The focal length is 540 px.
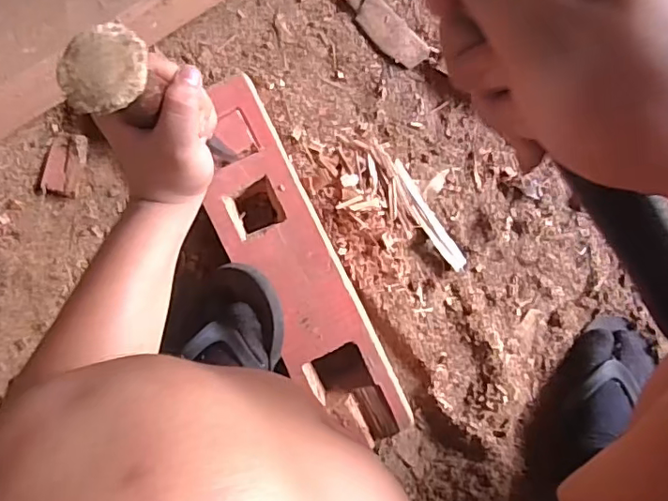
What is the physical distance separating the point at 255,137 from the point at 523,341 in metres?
0.386

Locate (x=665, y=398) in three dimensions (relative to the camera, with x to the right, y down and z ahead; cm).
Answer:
(21.5, 9.6, 35.0)

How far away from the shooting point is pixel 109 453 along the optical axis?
14.5 centimetres

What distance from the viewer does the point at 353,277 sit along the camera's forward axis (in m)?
0.602

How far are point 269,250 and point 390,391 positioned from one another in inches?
7.76

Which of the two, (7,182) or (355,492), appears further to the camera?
(7,182)

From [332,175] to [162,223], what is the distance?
260 mm

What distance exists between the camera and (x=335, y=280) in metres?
0.561

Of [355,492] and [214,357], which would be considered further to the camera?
[214,357]

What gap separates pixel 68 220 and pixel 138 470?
19.13 inches

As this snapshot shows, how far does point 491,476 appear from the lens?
24.24 inches

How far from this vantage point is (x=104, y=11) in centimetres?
49.0

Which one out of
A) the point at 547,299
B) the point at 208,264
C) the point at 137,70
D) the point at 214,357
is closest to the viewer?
the point at 137,70

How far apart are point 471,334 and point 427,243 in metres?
0.117

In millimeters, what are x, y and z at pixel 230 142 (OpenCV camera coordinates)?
(-103, -107, 535)

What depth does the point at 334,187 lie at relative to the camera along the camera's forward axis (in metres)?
0.587

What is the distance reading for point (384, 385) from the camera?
571 mm

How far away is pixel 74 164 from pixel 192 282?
0.170 metres

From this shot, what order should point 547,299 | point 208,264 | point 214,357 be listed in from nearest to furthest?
point 214,357 < point 208,264 < point 547,299

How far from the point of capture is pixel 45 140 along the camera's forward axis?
21.77 inches

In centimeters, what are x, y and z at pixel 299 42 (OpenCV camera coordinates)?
(-3.7, -22.7, 59.0)

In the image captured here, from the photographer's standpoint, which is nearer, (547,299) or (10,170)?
(10,170)

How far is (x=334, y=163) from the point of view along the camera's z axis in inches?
23.26
